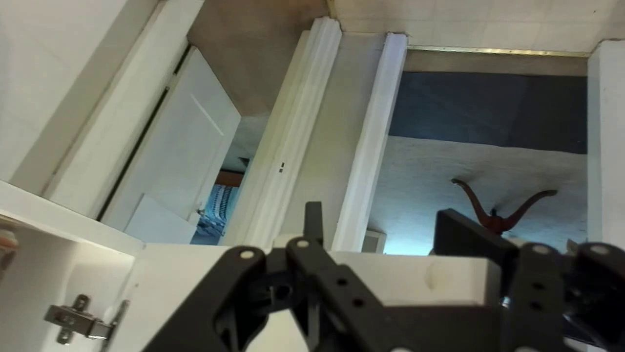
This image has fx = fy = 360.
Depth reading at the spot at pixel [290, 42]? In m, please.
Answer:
Approximately 2.09 meters.
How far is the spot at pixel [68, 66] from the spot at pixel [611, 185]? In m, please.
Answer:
Roughly 1.70 meters.
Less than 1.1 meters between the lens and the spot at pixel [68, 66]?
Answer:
Yep
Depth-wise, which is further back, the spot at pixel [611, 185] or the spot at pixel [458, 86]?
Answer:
The spot at pixel [458, 86] is further away.
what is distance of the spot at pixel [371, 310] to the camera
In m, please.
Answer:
About 0.08 meters.
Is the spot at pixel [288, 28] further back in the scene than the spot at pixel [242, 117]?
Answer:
Nope
